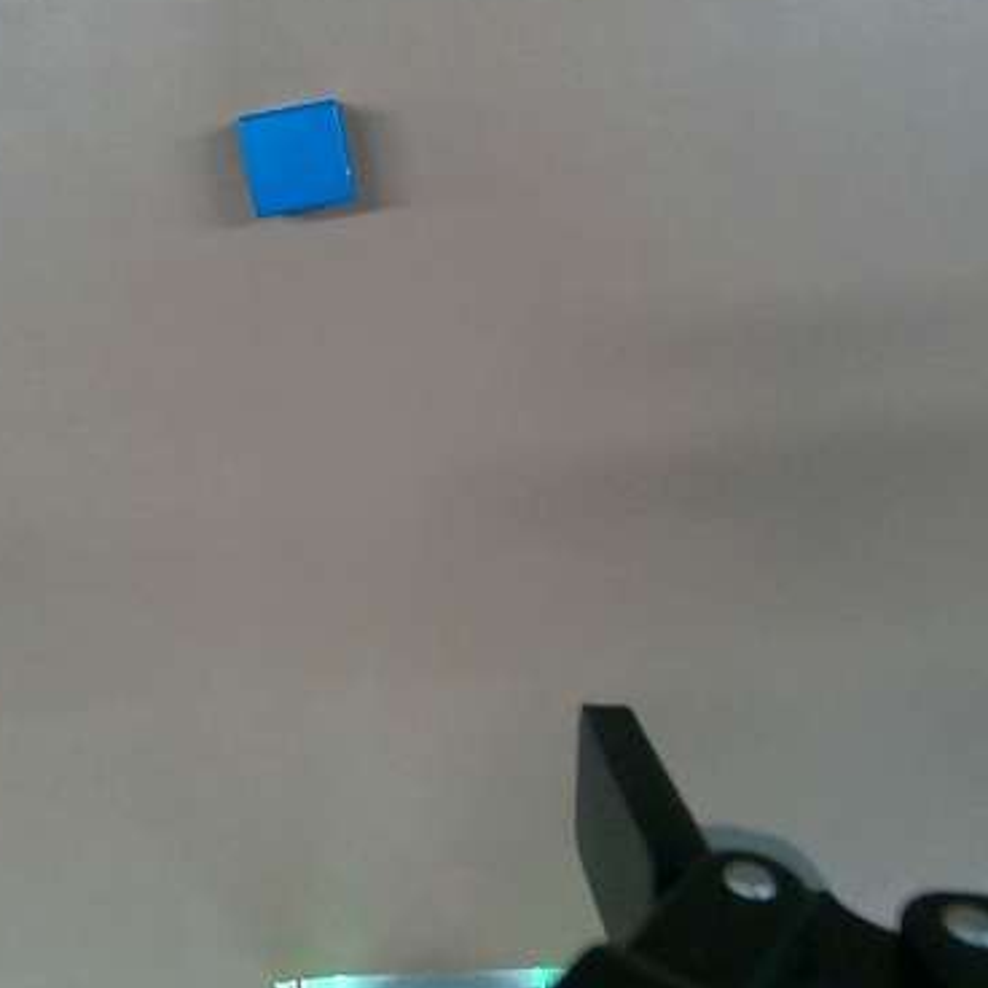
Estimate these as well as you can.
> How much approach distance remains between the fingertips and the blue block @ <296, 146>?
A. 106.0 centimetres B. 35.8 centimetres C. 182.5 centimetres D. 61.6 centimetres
B.
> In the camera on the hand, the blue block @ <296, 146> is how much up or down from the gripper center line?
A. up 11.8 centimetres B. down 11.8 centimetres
A.
